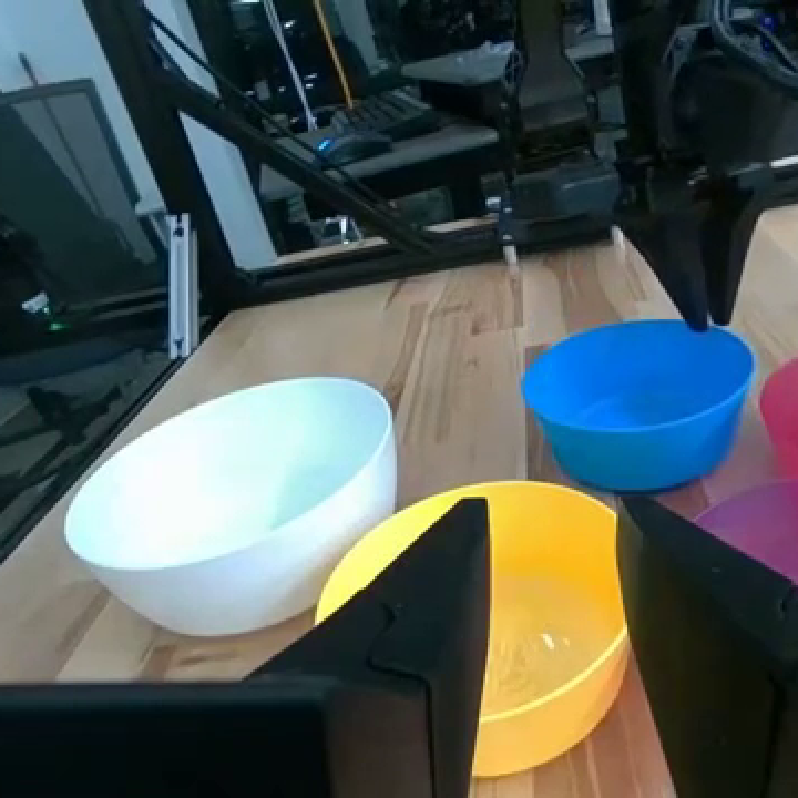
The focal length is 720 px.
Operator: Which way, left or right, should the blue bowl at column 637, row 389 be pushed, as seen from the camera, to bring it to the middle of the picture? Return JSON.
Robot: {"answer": "left"}
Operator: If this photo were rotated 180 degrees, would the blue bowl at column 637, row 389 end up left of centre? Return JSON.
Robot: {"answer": "yes"}
